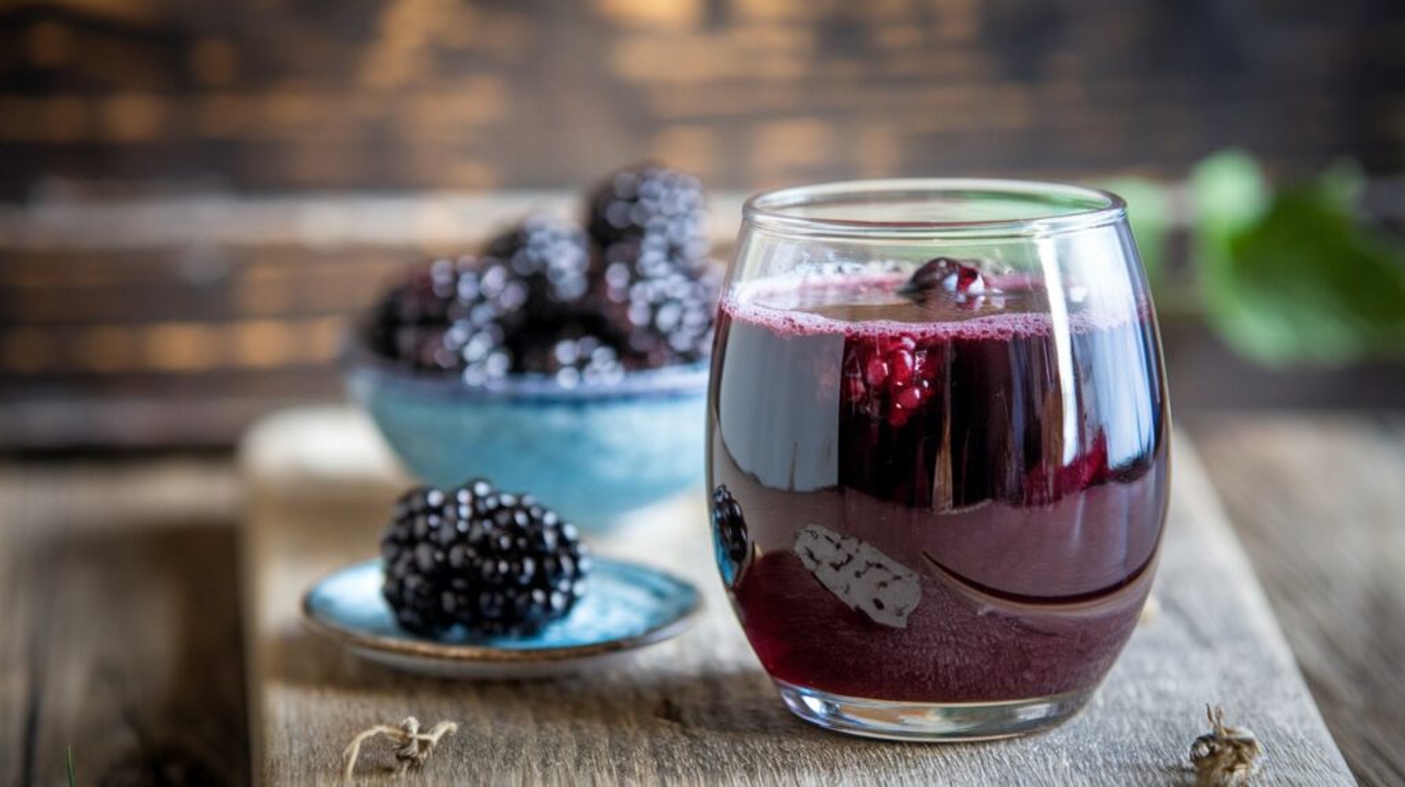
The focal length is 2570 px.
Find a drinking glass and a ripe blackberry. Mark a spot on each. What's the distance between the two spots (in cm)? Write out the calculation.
Drinking glass: pixel (936, 449), depth ≈ 41.2 cm
Ripe blackberry: pixel (479, 561), depth ≈ 47.0 cm
Offset across the image ≈ 8.1 cm
Depth offset = 47.0 - 41.2 = 5.8 cm
Total distance = √(offset across the image² + depth offset²) = √(8.1² + 5.8²) = 10.0 cm
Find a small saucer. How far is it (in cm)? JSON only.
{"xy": [544, 653], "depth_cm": 46.3}
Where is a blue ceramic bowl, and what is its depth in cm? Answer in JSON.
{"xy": [545, 433], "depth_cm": 54.9}
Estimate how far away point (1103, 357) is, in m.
0.420
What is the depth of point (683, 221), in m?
0.597
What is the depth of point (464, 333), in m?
0.560
